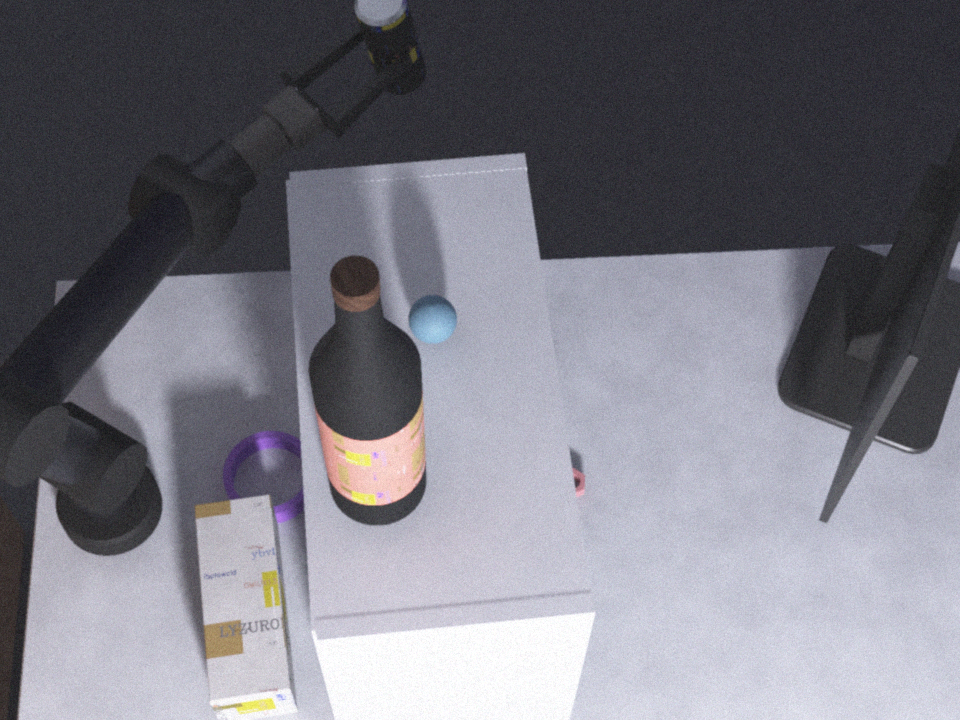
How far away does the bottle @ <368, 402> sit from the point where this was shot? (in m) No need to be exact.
1.0 m
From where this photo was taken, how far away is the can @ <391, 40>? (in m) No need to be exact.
1.5 m
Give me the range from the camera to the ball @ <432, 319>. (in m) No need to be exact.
1.2 m
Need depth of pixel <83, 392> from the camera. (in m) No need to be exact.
1.6 m
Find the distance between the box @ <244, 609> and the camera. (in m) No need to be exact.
1.4 m
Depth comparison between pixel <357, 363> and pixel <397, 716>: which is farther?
pixel <397, 716>
